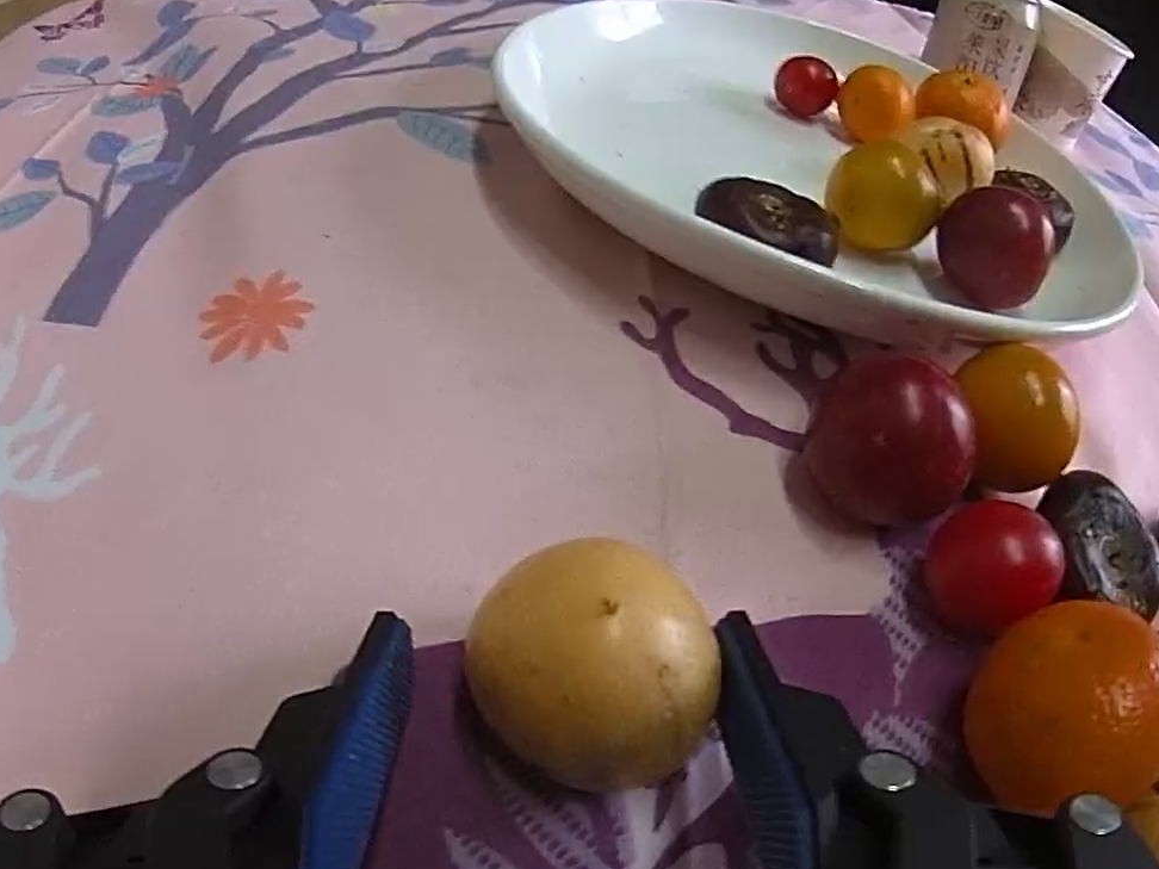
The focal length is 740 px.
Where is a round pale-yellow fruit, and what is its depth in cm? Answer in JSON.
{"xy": [594, 664], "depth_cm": 10.0}
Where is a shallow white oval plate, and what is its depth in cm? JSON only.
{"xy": [630, 94], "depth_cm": 27.8}
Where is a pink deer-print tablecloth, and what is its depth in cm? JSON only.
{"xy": [93, 404], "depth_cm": 15.8}
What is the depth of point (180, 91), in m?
0.28
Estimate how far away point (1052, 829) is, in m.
0.07
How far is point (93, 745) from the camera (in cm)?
10.8
